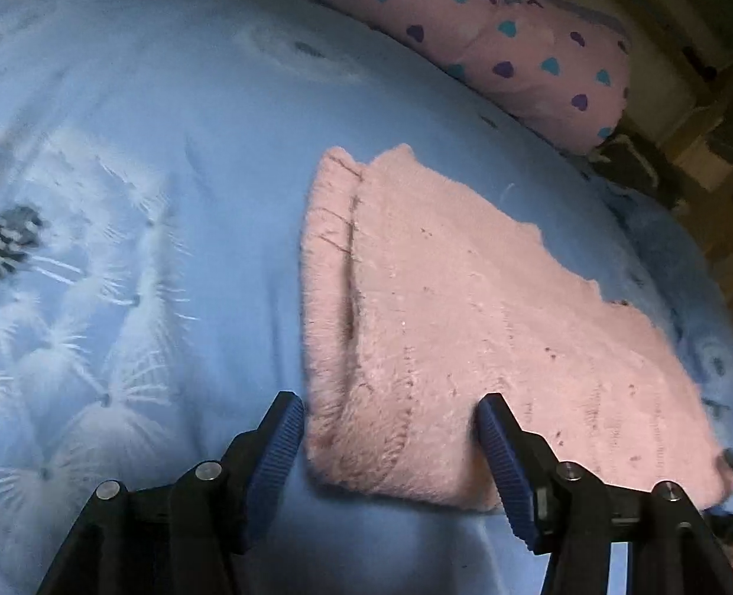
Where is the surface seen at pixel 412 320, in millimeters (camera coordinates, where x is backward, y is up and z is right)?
(-137, -9, 18)

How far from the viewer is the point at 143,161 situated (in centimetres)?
14.6

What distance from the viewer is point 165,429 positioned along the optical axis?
0.293ft

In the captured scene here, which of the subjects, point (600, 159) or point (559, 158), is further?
point (600, 159)

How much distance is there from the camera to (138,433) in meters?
0.084

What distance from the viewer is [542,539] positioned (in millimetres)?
56

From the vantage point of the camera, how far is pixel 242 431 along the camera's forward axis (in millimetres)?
102

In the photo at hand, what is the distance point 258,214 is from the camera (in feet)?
0.541

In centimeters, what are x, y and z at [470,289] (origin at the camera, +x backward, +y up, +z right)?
(-17.3, 0.4, 5.1)

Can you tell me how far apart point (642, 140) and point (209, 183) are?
1.460 m

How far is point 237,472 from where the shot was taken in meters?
0.071

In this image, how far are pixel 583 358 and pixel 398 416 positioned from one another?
0.445 ft

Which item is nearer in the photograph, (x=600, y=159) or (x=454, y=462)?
(x=454, y=462)

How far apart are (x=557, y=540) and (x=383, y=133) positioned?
12.13 inches

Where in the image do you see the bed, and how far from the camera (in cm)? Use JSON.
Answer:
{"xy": [156, 147], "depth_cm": 15.6}

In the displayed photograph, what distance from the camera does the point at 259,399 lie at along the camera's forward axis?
0.367 ft

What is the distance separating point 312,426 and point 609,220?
76.3 centimetres

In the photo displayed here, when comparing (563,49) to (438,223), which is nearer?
(438,223)
